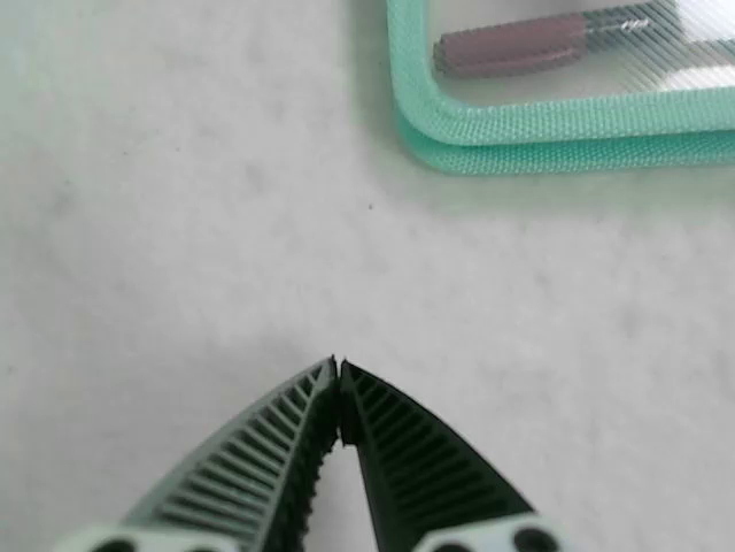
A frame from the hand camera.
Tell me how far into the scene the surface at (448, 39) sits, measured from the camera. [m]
0.183m.
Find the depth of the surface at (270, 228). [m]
0.203m.
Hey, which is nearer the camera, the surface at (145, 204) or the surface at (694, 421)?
The surface at (694, 421).
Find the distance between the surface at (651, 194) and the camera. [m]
0.186m.
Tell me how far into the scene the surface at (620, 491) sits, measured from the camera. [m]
0.179m.
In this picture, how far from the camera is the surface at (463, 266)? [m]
0.193m.
